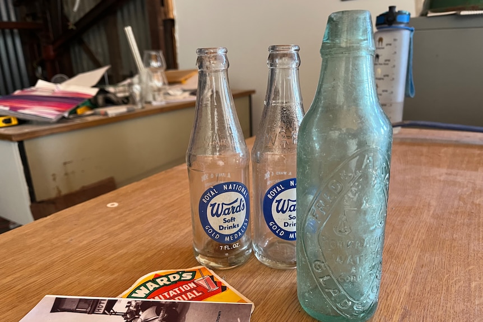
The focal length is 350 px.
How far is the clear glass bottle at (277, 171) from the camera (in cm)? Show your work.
Edge pixels: (282, 44), (270, 267)
True size ≈ 24.7 cm
Size in pixels = √((282 - 270)² + (267 - 44)²) = 223 px
Depth = focal length × true size / size in pixels = 350 × 24.7 / 223 = 38.8 cm
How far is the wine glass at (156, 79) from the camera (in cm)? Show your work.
Edge pixels: (154, 50), (157, 103)
True size ≈ 23.9 cm
Size in pixels = √((157 - 154)² + (103 - 50)²) = 53 px
Depth = focal length × true size / size in pixels = 350 × 23.9 / 53 = 157.8 cm
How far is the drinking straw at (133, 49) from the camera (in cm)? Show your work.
Edge pixels: (126, 25), (141, 72)
True size ≈ 22.0 cm
Size in pixels = √((141 - 126)² + (72 - 25)²) = 49 px
Depth = focal length × true size / size in pixels = 350 × 22.0 / 49 = 157.1 cm
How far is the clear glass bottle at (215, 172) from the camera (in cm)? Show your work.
Edge pixels: (214, 47), (221, 269)
True size ≈ 25.2 cm
Size in pixels = √((221 - 214)² + (269 - 47)²) = 222 px
Depth = focal length × true size / size in pixels = 350 × 25.2 / 222 = 39.7 cm
